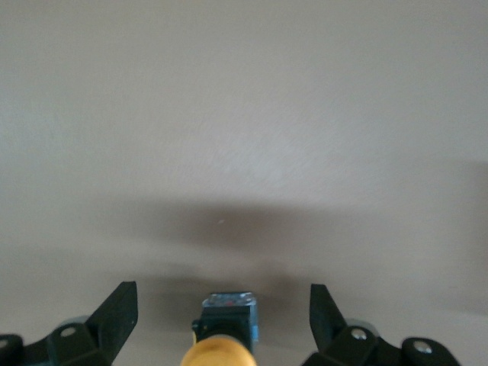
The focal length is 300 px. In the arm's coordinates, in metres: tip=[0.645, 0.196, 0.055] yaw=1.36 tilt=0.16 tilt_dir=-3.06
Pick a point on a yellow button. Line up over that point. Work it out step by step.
Yellow button: pixel (219, 354)
Where the gripper would land: (234, 266)
Offset right in the image ≈ -0.003 m
Offset up in the image ≈ -0.026 m
Image right, in the arm's axes = (cos(yaw), sin(yaw)) = (cos(1.36), sin(1.36)) = (0.209, 0.978)
Image up, in the arm's axes = (-sin(yaw), cos(yaw)) = (-0.978, 0.209)
Move = offset right * image right + offset up * image up = -0.003 * (0.209, 0.978) + (-0.026) * (-0.978, 0.209) = (0.025, -0.008) m
Target = tip + move = (0.645, 0.196) + (0.025, -0.008) = (0.670, 0.188) m
Distance to move = sqrt(0.025^2 + (-0.008)^2) = 0.026 m
Already lined up (within 0.02 m)? 0.026 >= 0.02, so no
